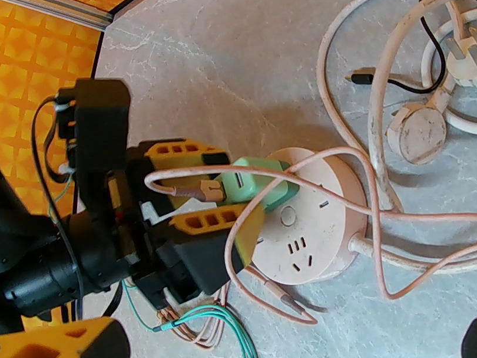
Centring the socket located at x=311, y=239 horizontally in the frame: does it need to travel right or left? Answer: left
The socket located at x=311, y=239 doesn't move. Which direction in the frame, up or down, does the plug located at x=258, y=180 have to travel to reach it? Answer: down
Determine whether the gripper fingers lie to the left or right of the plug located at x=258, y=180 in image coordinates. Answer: right
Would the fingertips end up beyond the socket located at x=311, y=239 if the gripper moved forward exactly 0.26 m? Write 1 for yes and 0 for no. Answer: 1
